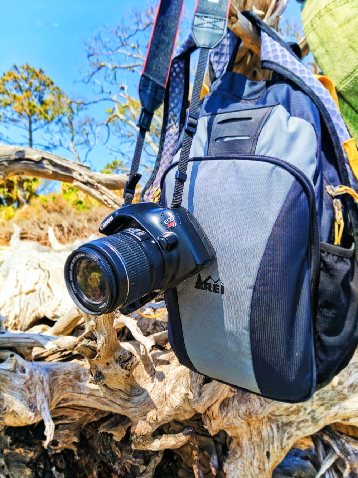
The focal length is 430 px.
- How wide is the yellow zipper pull cord at (338, 222), for grasping purposes? [mm] No need to be exact. Don't use digits.
- Ten millimetres.
- Checking: how far is the dslr camera at (136, 258) from my camera right now? [mm] No need to be exact. Don't use digits.
- Four hundred nine millimetres.
- Which object is bigger overall: the lens front glass element at (90, 280) or the dslr camera at (136, 258)?
- The dslr camera.
- How long is the yellow zipper pull cord at (338, 222) in actual size? [mm] No need to be exact. Don't use digits.
- Fifty-two millimetres.
- Is the camera lens at (114, 271)'s width under 100 millimetres?
- Yes.
